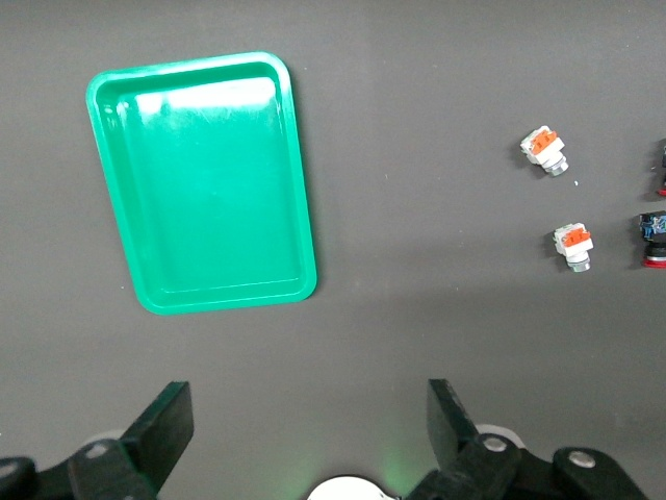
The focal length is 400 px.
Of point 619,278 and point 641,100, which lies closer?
point 641,100

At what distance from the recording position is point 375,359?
2.071 ft

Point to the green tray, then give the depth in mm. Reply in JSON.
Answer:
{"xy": [203, 183], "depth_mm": 564}

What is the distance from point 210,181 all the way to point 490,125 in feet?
1.28

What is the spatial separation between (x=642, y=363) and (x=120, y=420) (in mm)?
849

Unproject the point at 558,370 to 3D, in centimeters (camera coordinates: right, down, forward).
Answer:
(34.9, 18.2, 62.9)

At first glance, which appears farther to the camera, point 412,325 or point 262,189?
point 412,325

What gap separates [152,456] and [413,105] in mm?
510

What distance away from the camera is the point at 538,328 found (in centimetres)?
61.1

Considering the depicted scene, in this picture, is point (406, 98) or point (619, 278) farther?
point (619, 278)

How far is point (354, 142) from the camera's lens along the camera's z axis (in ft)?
1.79

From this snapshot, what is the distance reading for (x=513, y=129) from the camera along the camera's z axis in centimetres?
53.7

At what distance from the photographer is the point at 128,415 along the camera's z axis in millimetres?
669

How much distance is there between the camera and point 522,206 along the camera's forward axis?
1.851 feet

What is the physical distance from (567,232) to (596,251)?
0.236ft

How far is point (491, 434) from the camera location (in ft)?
0.36

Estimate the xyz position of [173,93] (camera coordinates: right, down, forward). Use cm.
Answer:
(-21.7, -21.5, 53.4)

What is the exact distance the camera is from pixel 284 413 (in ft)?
2.17
